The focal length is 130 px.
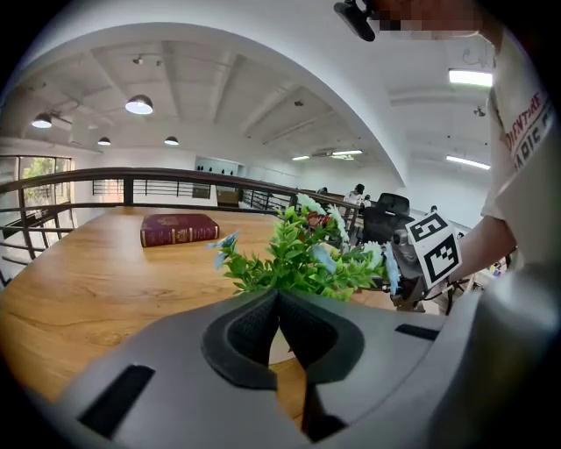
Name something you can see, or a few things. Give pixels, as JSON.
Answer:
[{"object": "window", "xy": [40, 166]}]

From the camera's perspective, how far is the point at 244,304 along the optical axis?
75 mm

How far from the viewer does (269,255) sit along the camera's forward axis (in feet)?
1.215

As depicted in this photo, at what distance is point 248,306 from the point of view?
7.4 cm

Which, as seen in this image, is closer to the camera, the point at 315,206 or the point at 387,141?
the point at 315,206

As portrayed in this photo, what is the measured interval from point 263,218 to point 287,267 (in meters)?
0.695

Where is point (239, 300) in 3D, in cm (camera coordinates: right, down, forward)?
(-2.5, 5.2, 8.1)

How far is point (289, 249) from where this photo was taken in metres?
0.123

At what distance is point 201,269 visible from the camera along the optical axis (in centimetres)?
24.4

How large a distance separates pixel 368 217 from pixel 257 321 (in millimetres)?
1396

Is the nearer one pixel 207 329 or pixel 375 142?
pixel 207 329

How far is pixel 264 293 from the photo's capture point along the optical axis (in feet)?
0.305

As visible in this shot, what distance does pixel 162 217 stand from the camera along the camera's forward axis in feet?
1.113

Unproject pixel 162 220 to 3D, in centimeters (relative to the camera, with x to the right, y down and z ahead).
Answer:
(-34.3, -1.3, 32.3)

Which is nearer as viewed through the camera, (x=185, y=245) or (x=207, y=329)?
(x=207, y=329)

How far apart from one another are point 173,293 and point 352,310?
0.244 metres

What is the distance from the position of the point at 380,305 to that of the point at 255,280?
0.959 feet

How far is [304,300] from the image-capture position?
0.265 ft
